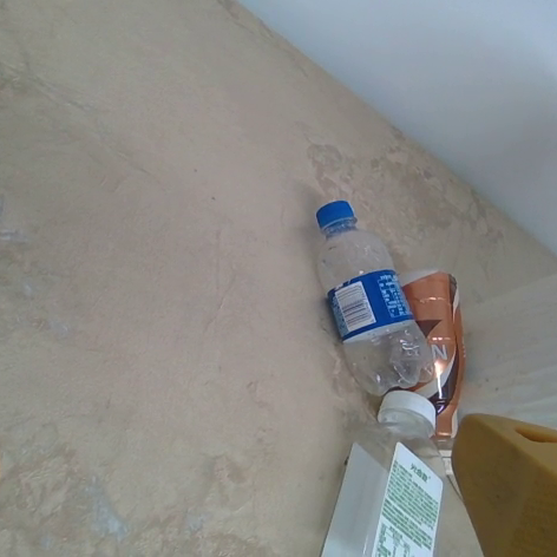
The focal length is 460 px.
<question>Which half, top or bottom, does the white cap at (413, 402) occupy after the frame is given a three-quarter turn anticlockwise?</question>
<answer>Bottom.</answer>
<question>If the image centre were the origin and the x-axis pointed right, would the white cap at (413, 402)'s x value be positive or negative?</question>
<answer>Positive.</answer>
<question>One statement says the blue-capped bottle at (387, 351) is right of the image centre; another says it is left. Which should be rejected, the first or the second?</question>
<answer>The second.</answer>
